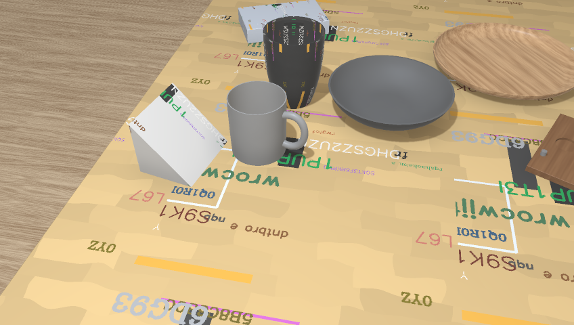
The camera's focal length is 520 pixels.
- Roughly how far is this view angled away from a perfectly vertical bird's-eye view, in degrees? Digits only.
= 48
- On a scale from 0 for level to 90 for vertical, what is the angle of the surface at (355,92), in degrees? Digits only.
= 27
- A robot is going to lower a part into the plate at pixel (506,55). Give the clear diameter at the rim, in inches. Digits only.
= 9
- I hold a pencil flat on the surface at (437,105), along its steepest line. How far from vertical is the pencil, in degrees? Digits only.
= 50
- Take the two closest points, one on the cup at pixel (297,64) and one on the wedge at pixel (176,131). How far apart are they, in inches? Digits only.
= 4
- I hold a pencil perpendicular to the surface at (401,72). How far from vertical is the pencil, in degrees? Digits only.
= 46
